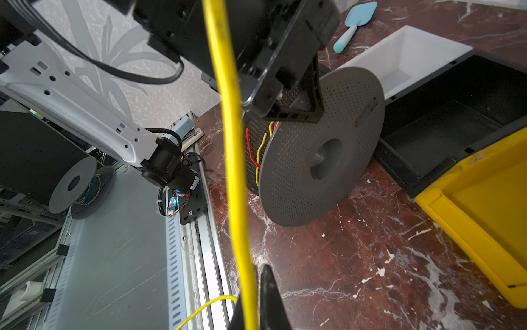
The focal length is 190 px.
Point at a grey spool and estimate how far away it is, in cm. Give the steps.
Location: (302, 161)
Edges: (264, 211), (380, 85)
Size in the image = sqrt((380 - 264)^2 + (211 - 85)^2) = 171 px
Real size: about 18.8 cm
Depth = focal length * real size / size in the image = 190 * 18.8 / 171 = 20.9 cm
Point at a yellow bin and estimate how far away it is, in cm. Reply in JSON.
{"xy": [474, 201], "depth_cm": 24.1}
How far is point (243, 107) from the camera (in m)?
0.10
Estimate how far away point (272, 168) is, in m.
0.19
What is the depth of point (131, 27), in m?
0.50
